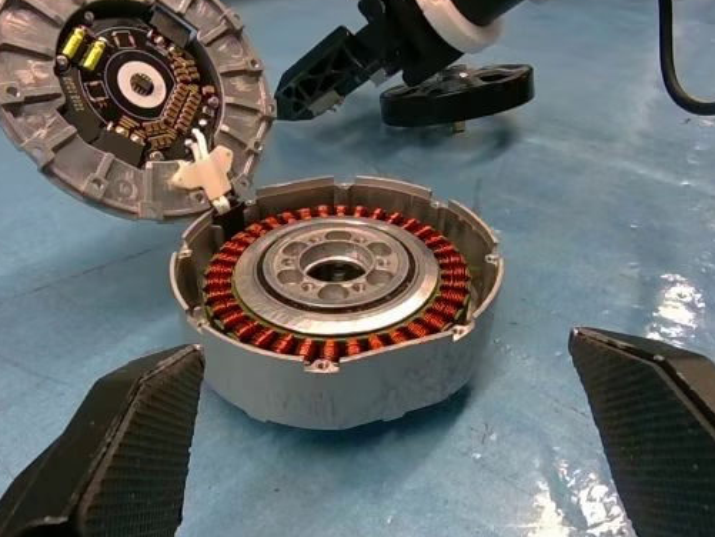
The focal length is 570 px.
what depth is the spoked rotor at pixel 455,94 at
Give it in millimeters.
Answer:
279 mm
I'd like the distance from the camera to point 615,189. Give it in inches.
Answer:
10.2 in
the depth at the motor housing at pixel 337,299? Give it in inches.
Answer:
6.1 in
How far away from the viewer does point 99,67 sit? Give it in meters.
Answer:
0.166 m
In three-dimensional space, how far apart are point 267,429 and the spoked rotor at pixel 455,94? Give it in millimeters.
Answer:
196 mm
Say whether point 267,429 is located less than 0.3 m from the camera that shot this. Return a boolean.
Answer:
true
